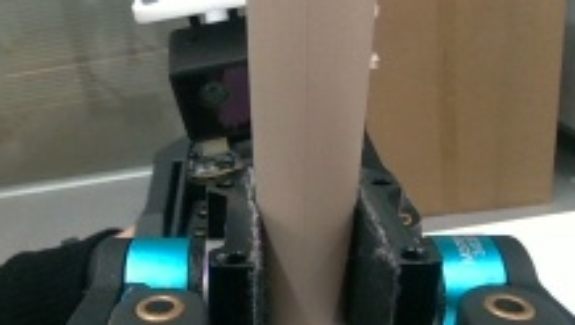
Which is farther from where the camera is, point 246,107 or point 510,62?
point 510,62

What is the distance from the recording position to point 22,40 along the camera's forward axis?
2429 mm

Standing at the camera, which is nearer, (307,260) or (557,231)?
(307,260)

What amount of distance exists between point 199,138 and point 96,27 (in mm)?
2470

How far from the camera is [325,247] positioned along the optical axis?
0.088 m

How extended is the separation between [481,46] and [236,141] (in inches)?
71.57

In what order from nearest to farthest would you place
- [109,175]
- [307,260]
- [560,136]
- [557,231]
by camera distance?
[307,260], [557,231], [560,136], [109,175]

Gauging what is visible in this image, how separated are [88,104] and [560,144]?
2026 millimetres

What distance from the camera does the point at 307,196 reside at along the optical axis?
3.29 inches

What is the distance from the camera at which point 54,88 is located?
8.248 ft

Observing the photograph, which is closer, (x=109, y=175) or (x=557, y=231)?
(x=557, y=231)

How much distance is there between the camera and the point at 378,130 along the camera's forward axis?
1.917m

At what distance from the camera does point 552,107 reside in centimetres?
196.9

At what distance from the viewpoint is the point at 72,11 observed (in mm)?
2419

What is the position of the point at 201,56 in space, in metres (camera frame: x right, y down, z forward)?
(-0.026, -0.032, 0.173)

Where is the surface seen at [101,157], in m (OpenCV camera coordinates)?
(-0.886, -0.025, 2.668)

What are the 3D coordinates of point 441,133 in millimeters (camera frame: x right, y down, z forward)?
(503, -93, 1949)

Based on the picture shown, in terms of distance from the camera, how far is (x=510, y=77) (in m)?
1.913

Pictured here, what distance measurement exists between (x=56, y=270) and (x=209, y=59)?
16.8 centimetres

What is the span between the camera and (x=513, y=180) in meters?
2.046

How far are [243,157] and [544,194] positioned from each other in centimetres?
210.1

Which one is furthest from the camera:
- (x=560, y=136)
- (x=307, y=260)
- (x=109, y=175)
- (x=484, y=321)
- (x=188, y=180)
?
(x=109, y=175)

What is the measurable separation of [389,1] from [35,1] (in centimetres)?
150.9
